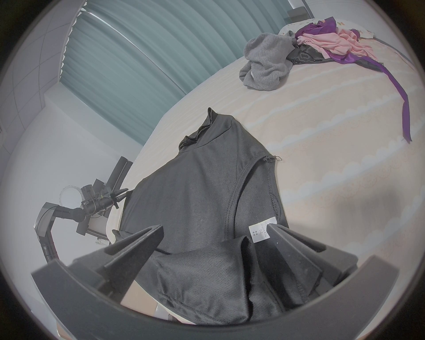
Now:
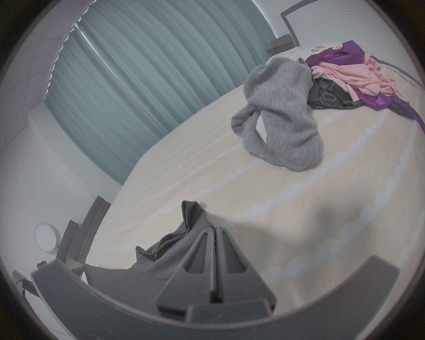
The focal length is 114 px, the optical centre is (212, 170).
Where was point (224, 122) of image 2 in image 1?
[236, 76]
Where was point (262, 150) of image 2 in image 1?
[252, 82]
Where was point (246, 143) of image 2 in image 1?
[244, 81]
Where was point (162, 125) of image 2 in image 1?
[181, 86]
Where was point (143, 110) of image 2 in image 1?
[162, 73]
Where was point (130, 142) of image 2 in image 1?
[150, 104]
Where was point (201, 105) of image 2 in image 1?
[218, 66]
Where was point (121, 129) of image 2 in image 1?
[142, 93]
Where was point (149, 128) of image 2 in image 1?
[168, 90]
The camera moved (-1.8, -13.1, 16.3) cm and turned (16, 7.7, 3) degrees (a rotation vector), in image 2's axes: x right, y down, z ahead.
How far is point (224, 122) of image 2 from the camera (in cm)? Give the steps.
In image 1: (236, 76)
Lens distortion: too large to triangulate
Depth ~ 39.5 cm
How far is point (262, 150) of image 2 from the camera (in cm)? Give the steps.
In image 1: (252, 82)
Lens distortion: too large to triangulate
Depth ~ 16.3 cm
